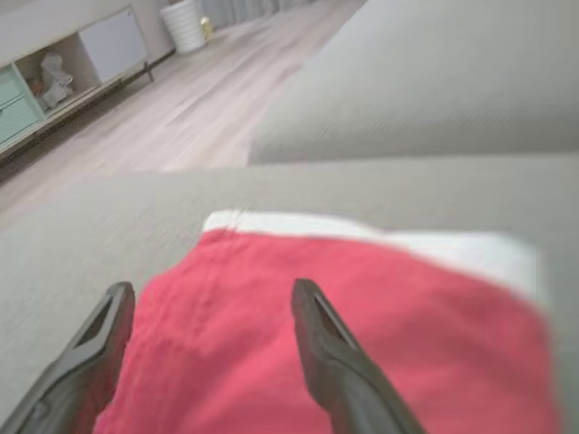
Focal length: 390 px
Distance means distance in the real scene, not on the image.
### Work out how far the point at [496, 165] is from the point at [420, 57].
30 cm

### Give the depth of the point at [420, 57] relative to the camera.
56 cm

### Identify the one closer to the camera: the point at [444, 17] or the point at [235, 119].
the point at [444, 17]

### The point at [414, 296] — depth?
14 cm

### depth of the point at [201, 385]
14 cm

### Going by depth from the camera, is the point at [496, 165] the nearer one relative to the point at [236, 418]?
nope

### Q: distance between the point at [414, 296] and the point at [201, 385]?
8 cm

